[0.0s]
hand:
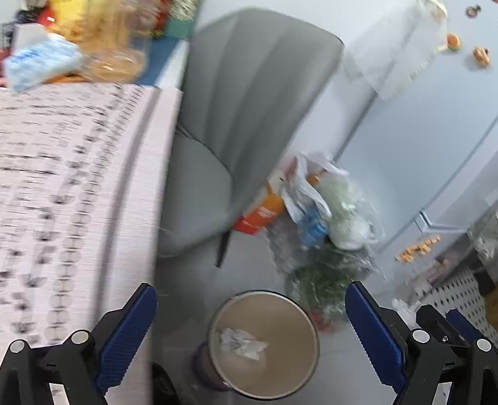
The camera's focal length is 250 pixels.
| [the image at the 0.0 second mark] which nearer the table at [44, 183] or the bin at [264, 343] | table |
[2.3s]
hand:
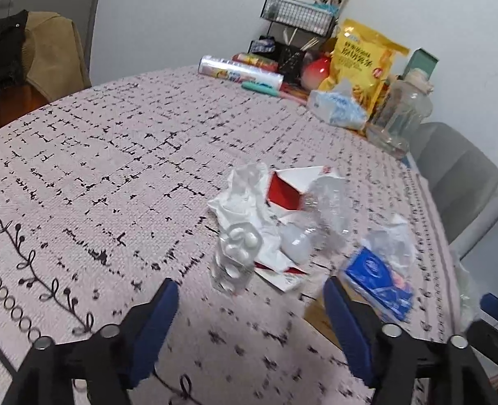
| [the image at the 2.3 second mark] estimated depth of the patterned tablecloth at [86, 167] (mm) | 216 |
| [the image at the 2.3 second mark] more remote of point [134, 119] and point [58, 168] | point [134, 119] |
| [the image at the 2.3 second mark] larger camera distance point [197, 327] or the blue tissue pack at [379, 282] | blue tissue pack at [379, 282] |
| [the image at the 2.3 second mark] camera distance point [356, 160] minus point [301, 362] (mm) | 283 |
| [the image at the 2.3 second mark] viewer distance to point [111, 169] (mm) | 223 |
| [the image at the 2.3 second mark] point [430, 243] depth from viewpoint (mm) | 309 |
